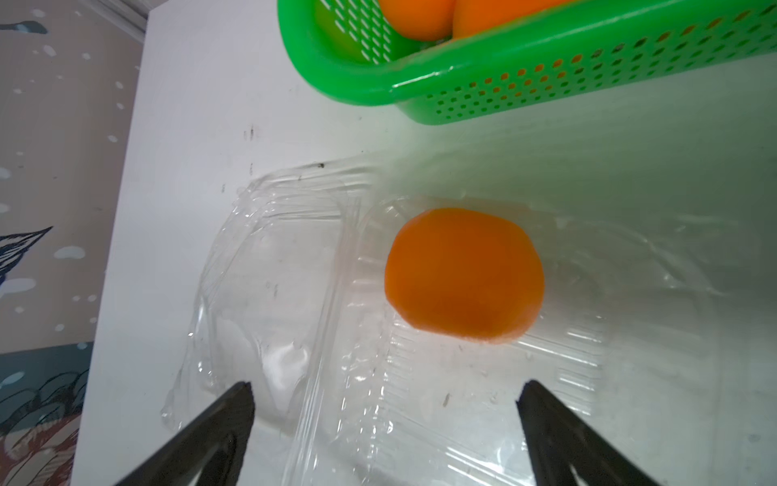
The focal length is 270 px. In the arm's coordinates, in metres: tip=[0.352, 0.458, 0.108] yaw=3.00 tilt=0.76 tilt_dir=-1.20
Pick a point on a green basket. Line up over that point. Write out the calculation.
Green basket: at (586, 46)
Going straight down, the gripper lands at: (447, 348)
Error right in the image: about 0.069 m
Error up in the image: about 0.108 m
Image right, in the arm's axes = (cos(yaw), sin(yaw)) = (cos(3.00), sin(3.00)) = (-0.990, 0.141)
Image up, in the arm's axes = (-sin(yaw), cos(yaw)) = (-0.141, -0.990)
Move = error right * image right + error up * image up = 0.069 * (-0.990, 0.141) + 0.108 * (-0.141, -0.990) = (-0.084, -0.097) m
New position = tip + move = (0.352, 0.458) + (-0.084, -0.097) = (0.268, 0.361) m
Distance to move = sqrt((-0.084)^2 + (-0.097)^2) = 0.128 m
Lined up before the move (within 0.02 m)? 0.128 >= 0.02, so no
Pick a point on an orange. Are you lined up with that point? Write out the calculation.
Orange: at (465, 279)
Going straight down, the gripper lands at: (447, 348)
Error right in the image: about 0.025 m
Error up in the image: about 0.039 m
Image right, in the arm's axes = (cos(yaw), sin(yaw)) = (cos(3.00), sin(3.00)) = (-0.990, 0.141)
Image up, in the arm's axes = (-sin(yaw), cos(yaw)) = (-0.141, -0.990)
Move = error right * image right + error up * image up = 0.025 * (-0.990, 0.141) + 0.039 * (-0.141, -0.990) = (-0.030, -0.035) m
New position = tip + move = (0.352, 0.458) + (-0.030, -0.035) = (0.322, 0.423) m
Distance to move = sqrt((-0.030)^2 + (-0.035)^2) = 0.046 m
Lined up (within 0.02 m)? 0.046 >= 0.02, so no
